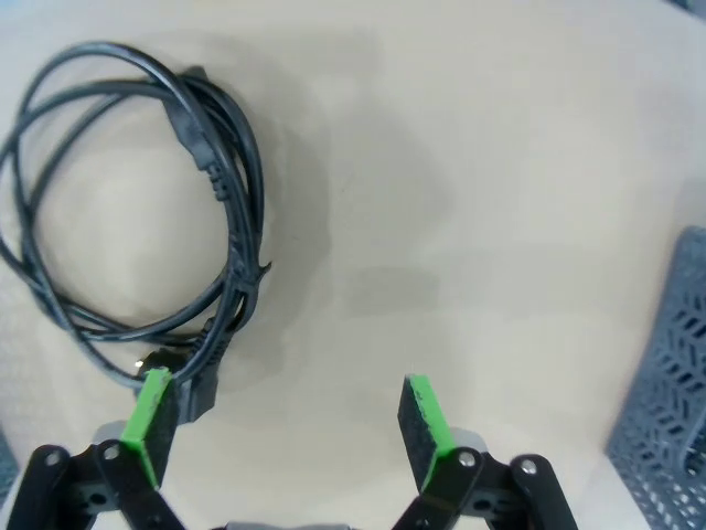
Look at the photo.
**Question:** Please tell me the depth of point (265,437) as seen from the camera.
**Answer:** around 225 millimetres

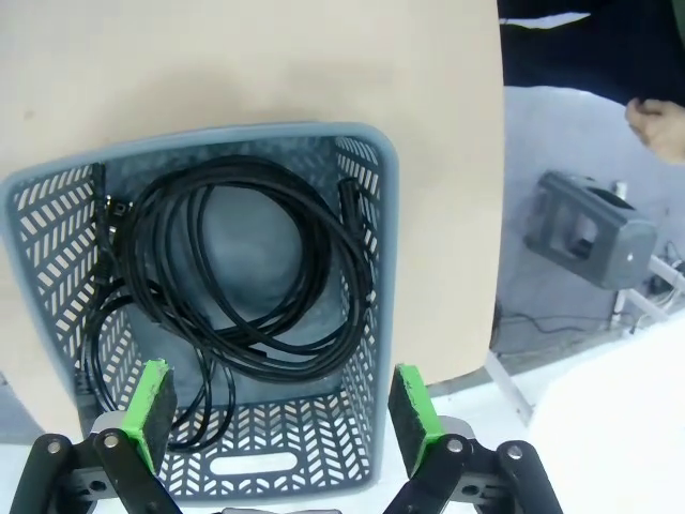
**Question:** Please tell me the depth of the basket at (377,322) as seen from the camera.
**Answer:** around 240 millimetres

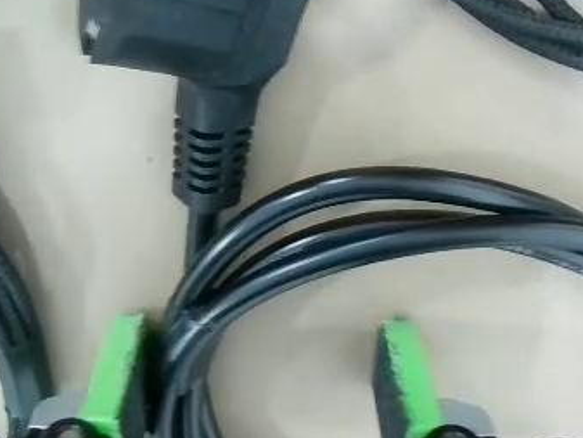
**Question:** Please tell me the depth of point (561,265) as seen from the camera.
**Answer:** around 136 millimetres

